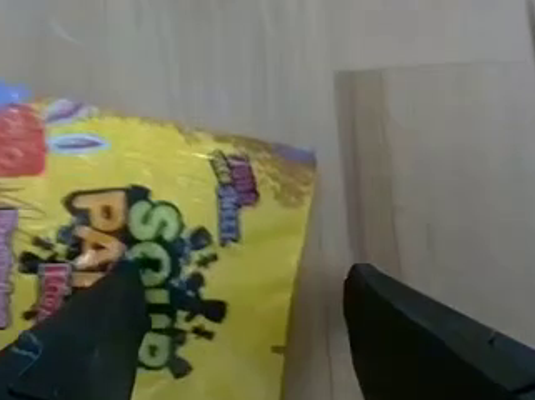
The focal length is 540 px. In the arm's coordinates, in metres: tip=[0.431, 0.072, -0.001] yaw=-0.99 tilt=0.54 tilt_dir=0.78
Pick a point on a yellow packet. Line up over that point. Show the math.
Yellow packet: pixel (229, 339)
Spot straight below the gripper: (255, 291)
Error right in the picture: about -0.005 m
Error up in the picture: about -0.010 m
Picture right, in the arm's axes = (cos(yaw), sin(yaw)) = (cos(-0.99), sin(-0.99)) = (0.549, -0.836)
Picture up, in the arm's axes = (-sin(yaw), cos(yaw)) = (0.836, 0.549)
Move = error right * picture right + error up * picture up = -0.005 * (0.549, -0.836) + (-0.010) * (0.836, 0.549) = (-0.011, -0.001) m
Goal = tip + move = (0.431, 0.072) + (-0.011, -0.001) = (0.420, 0.071) m
Length of the move = sqrt((-0.011)^2 + (-0.001)^2) = 0.011 m
Lined up before the move (within 0.02 m)? 0.011 < 0.02, so yes
